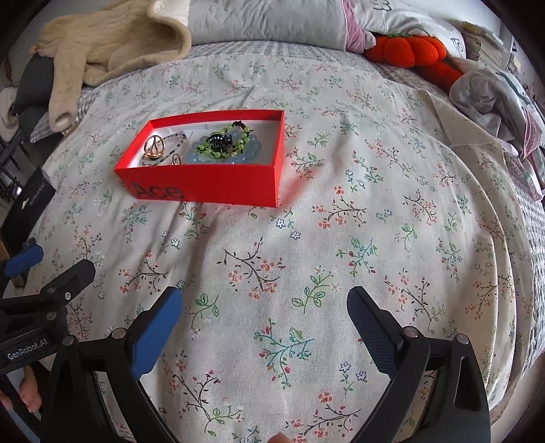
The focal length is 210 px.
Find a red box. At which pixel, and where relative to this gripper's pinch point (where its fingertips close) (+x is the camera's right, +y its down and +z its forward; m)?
[211,185], offset (-0.053, -0.079, 0.063)

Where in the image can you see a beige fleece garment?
[102, 44]

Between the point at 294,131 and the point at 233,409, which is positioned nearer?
the point at 233,409

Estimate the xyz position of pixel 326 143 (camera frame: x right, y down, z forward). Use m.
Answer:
(0.082, -0.119, 0.261)

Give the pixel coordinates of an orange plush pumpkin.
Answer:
[408, 51]

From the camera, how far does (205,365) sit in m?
0.133

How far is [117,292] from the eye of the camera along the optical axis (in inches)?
6.61

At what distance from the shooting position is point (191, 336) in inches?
5.72

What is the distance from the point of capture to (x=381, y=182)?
228 millimetres

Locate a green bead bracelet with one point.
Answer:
(226, 145)

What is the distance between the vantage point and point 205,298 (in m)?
0.163

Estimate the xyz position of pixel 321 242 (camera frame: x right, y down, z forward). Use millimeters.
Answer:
(52, 11, 194)

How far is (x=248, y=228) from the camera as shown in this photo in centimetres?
19.8

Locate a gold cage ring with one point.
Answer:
[154,145]

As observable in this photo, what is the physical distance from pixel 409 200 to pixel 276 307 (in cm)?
20.3

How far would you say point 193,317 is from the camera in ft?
0.506

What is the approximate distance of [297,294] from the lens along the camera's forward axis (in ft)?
0.549

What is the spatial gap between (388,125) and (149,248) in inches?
15.68

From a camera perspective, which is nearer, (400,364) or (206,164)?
(400,364)

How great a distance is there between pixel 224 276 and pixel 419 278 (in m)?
0.196

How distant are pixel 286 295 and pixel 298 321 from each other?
0.077ft

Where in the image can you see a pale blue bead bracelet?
(252, 150)

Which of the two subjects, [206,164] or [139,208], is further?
[139,208]
